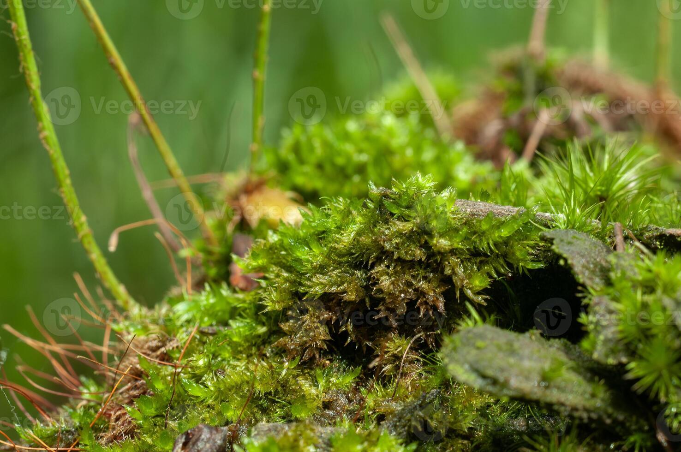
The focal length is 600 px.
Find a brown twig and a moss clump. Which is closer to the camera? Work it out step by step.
Brown twig: pixel (146, 186), depth ≈ 14.4 cm
Moss clump: pixel (386, 266), depth ≈ 9.0 cm
Comparison: 9.0 < 14.4
Closer to the camera: moss clump
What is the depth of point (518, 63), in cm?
17.8
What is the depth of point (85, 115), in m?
0.20
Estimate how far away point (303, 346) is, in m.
0.09
